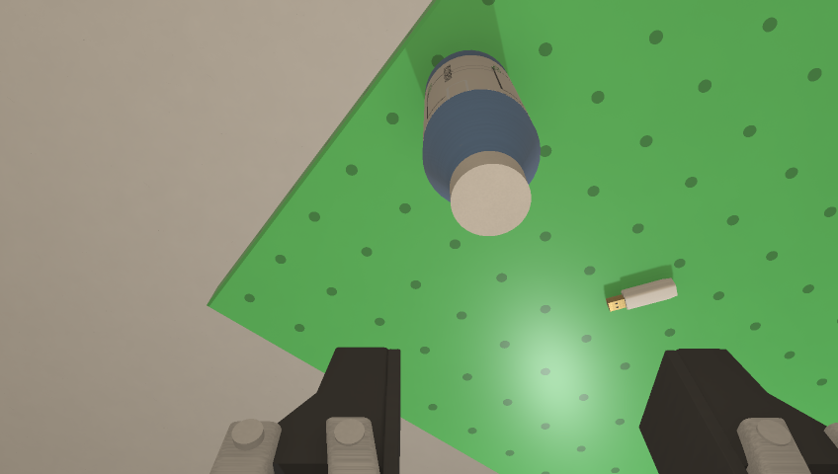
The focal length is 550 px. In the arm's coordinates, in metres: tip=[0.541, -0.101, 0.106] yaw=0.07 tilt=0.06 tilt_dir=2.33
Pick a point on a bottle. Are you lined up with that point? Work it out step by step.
Bottle: pixel (478, 143)
Spot straight below the gripper: (482, 176)
Error right in the picture ≈ 0.000 m
Error up in the picture ≈ 0.004 m
Picture right, in the arm's axes = (cos(yaw), sin(yaw)) = (cos(0.07), sin(0.07)) = (0.998, 0.070)
Picture up, in the arm's axes = (-sin(yaw), cos(yaw)) = (-0.070, 0.998)
Move = error right × picture right + error up × picture up = 0.000 × (0.998, 0.070) + 0.004 × (-0.070, 0.998) = (0.000, 0.004) m
New position = tip + move = (0.541, -0.101) + (0.000, 0.004) = (0.541, -0.097) m
Distance to move = √(0.000² + 0.004²) = 0.004 m
Lined up (within 0.02 m)? 0.004 < 0.02, so yes
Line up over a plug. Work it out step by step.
Plug: pixel (643, 294)
Spot straight below the gripper: (482, 176)
Error right in the picture ≈ 0.138 m
Error up in the picture ≈ -0.147 m
Picture right, in the arm's axes = (cos(yaw), sin(yaw)) = (cos(0.07), sin(0.07)) = (0.998, 0.070)
Picture up, in the arm's axes = (-sin(yaw), cos(yaw)) = (-0.070, 0.998)
Move = error right × picture right + error up × picture up = 0.138 × (0.998, 0.070) + (-0.147) × (-0.070, 0.998) = (0.148, -0.137) m
New position = tip + move = (0.541, -0.101) + (0.148, -0.137) = (0.689, -0.238) m
Distance to move = √(0.148² + (-0.137)²) = 0.202 m
Lined up before moving (within 0.02 m)? 0.202 ≥ 0.02, so no
